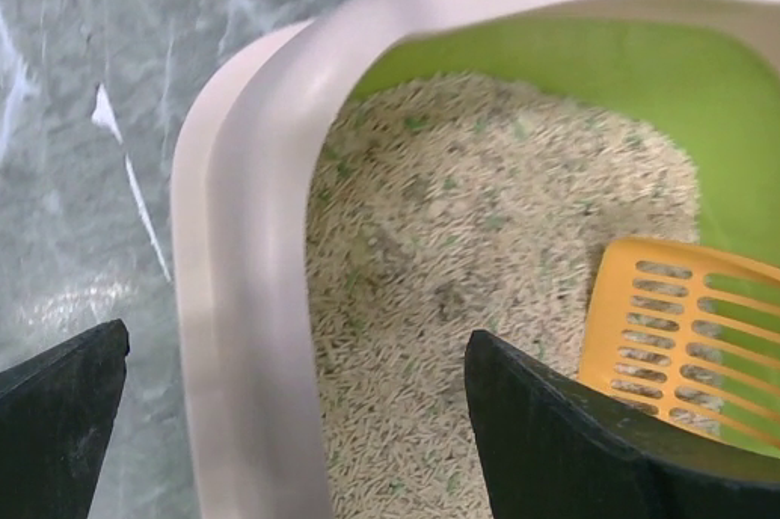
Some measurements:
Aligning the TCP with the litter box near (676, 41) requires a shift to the right.
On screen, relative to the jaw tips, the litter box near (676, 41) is higher.
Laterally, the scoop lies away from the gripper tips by 8.5 in to the right.
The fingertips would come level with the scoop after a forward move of 2.6 in.
